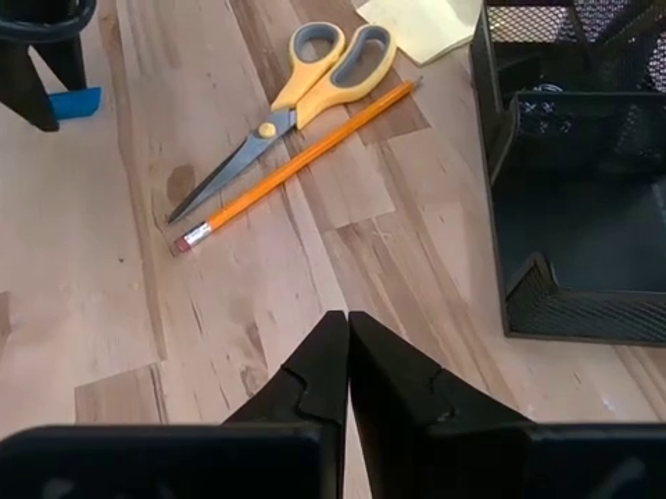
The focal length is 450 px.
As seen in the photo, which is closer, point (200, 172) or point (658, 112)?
point (658, 112)

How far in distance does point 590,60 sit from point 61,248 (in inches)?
12.57

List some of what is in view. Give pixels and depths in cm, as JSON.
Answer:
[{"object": "orange pencil", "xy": [299, 164], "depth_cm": 25.4}, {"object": "organizer", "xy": [613, 194], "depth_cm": 24.1}]

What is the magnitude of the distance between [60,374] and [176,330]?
5.5 centimetres

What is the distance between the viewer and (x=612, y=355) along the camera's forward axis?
20.0cm

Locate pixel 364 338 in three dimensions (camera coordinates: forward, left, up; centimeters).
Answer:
(8.8, -0.6, -1.7)

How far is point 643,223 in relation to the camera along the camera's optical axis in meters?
0.23

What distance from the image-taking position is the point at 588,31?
0.28m

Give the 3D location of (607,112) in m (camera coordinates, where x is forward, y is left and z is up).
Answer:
(0.217, -0.128, 0.064)

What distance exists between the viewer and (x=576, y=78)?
0.28 meters

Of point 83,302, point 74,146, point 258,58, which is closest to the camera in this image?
point 83,302

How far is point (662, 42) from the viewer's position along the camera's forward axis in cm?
24.7

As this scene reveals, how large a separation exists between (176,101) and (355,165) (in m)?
0.13

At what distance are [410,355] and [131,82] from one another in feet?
0.98

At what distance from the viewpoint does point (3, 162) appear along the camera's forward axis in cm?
26.5

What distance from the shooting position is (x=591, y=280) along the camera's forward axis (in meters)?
0.22

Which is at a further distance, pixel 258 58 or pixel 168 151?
pixel 258 58

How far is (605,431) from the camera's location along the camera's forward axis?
3.6 cm
